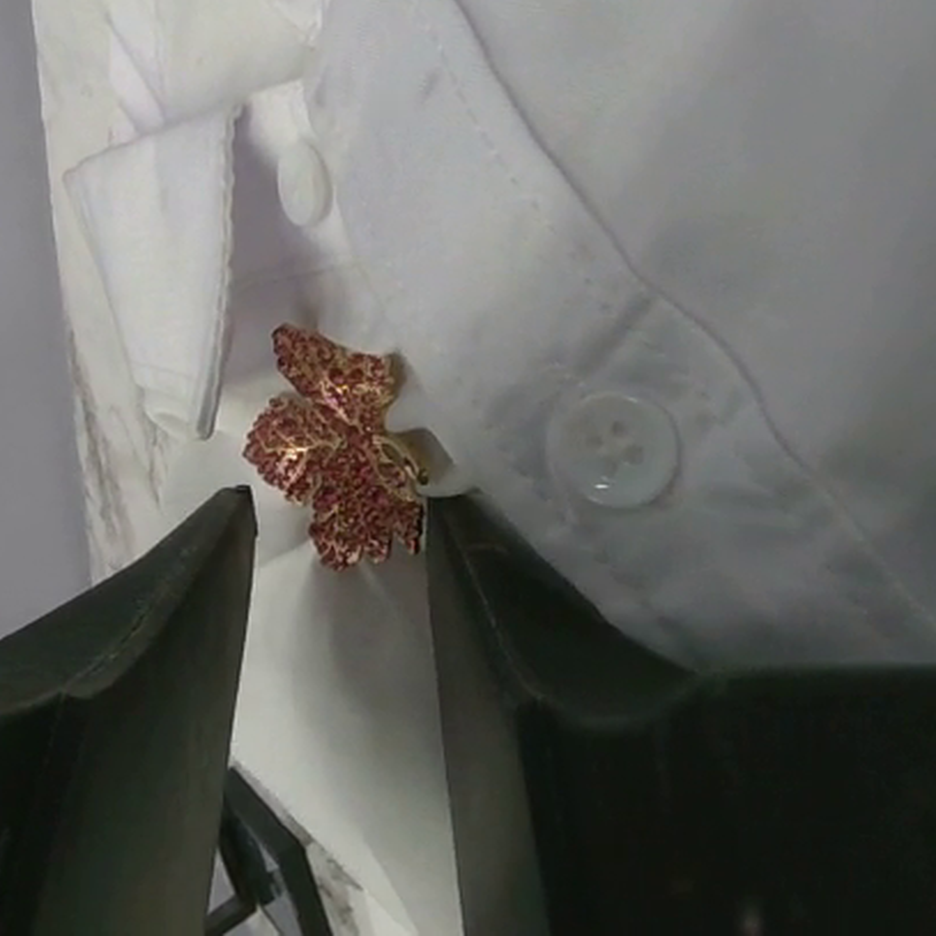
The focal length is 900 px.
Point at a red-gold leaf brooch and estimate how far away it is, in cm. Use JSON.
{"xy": [320, 447], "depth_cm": 15.3}
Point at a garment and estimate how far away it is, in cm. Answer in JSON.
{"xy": [704, 129], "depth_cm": 8.1}
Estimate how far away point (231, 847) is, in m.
0.39
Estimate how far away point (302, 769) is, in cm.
15.9
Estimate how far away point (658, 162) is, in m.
0.08
